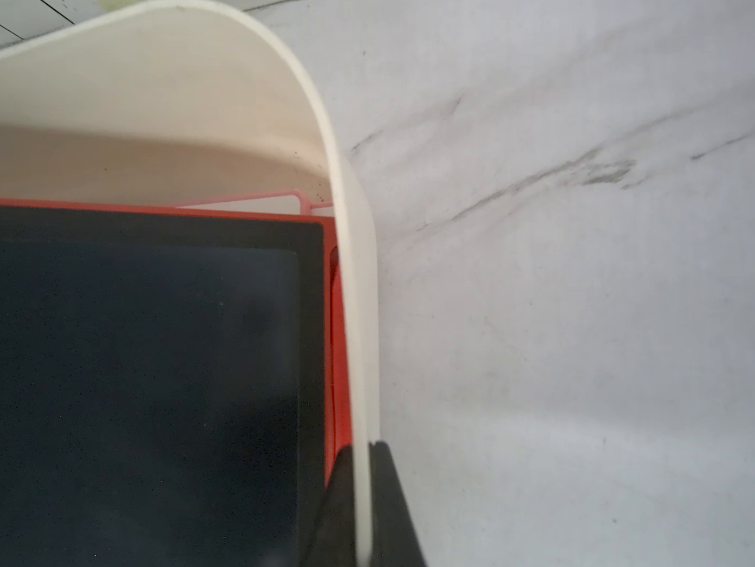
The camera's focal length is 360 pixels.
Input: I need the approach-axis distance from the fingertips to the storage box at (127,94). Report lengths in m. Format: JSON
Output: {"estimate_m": 0.047}
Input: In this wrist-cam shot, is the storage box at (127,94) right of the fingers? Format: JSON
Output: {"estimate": false}
